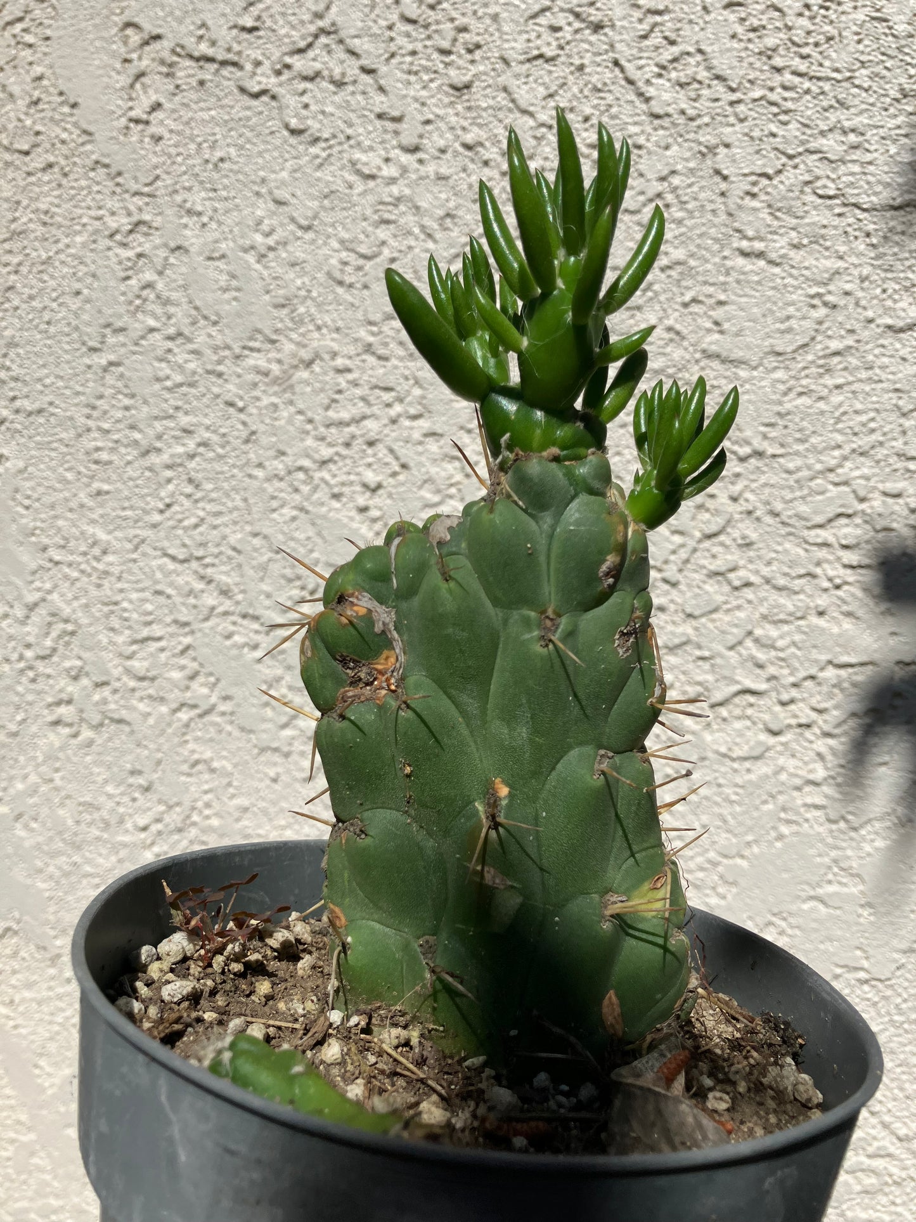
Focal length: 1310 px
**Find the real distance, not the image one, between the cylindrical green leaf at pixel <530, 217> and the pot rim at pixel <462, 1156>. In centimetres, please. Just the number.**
17.2

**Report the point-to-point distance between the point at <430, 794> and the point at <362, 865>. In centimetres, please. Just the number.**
2.1

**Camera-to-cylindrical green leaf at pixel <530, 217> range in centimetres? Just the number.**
25.6

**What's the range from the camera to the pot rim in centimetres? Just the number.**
21.2

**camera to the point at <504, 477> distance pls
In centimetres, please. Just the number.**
26.3

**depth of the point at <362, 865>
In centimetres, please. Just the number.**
26.8

